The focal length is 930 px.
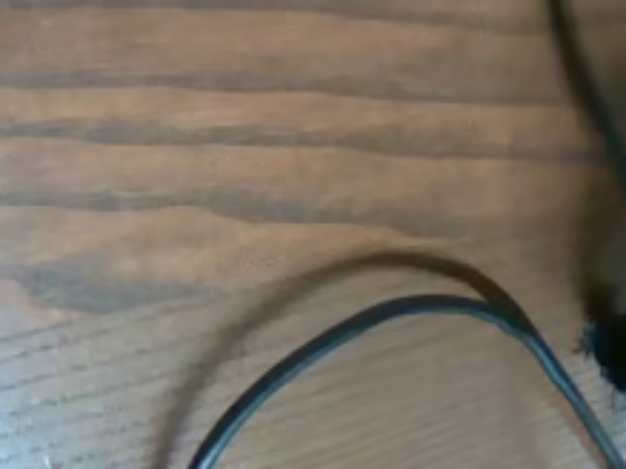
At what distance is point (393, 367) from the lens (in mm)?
242

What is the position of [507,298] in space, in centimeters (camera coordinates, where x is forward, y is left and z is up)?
(26.0, -5.4, -1.8)

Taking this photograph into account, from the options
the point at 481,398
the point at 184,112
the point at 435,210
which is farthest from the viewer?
the point at 481,398

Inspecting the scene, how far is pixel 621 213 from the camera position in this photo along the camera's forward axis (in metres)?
0.280

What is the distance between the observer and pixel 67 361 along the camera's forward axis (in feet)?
0.630

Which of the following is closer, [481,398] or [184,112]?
[184,112]

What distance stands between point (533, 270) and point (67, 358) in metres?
0.135

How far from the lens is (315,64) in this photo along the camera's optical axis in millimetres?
212

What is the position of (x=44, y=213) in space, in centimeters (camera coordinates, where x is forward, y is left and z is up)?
(18.4, 5.4, 0.4)

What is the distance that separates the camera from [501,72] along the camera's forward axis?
0.243 meters

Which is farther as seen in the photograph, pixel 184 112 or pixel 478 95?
pixel 478 95

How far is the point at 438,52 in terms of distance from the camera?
23.0 cm

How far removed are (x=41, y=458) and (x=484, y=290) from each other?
125 mm

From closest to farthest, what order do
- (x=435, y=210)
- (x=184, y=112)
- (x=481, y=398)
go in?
(x=184, y=112) → (x=435, y=210) → (x=481, y=398)

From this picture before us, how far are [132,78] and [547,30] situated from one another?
0.117 meters

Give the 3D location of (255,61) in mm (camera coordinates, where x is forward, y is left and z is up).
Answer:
(203, 13, 37)

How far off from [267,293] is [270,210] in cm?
2.0

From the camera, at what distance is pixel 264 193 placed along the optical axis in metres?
0.211

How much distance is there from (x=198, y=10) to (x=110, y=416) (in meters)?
0.088

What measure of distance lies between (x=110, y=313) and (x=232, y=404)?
0.036m

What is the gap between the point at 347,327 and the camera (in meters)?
0.227

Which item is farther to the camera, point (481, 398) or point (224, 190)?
point (481, 398)

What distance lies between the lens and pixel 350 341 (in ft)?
0.764
